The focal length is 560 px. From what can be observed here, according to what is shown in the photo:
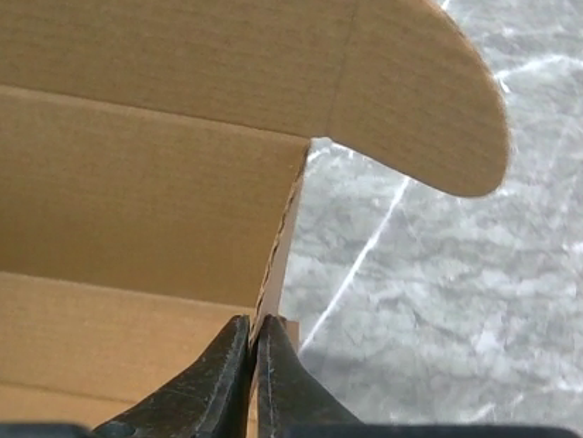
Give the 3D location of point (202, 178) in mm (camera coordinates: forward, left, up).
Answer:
(148, 24, 11)

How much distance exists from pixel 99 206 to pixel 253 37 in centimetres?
7.1

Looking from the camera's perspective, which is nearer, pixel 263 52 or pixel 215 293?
pixel 263 52

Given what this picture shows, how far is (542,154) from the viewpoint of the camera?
310 mm

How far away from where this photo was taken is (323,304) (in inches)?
9.96

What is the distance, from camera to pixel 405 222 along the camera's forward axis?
278 mm

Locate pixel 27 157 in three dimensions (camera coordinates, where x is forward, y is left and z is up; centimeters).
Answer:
(14.7, 7.1, 1.6)

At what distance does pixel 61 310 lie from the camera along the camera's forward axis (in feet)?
0.632

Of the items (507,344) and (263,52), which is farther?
(507,344)

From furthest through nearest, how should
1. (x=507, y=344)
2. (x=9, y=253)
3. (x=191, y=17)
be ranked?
(x=507, y=344) → (x=9, y=253) → (x=191, y=17)

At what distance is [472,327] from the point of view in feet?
0.845

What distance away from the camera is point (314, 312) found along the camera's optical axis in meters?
0.250

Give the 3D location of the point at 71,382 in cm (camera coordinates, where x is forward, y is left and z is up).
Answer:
(20.6, 8.5, -6.2)

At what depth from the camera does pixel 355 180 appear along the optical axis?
28.6 cm

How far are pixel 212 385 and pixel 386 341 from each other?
0.168m

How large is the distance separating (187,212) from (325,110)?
5.2 centimetres

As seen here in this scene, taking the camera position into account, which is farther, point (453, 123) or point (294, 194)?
point (294, 194)

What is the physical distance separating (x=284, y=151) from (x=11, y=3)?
0.067 meters

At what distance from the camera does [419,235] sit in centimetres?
27.6

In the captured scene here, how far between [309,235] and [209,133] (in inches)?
5.40

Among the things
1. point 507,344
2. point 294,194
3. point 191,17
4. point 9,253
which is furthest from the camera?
point 507,344

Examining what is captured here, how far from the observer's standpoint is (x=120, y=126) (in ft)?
0.451

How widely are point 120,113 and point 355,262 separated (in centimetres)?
15.5
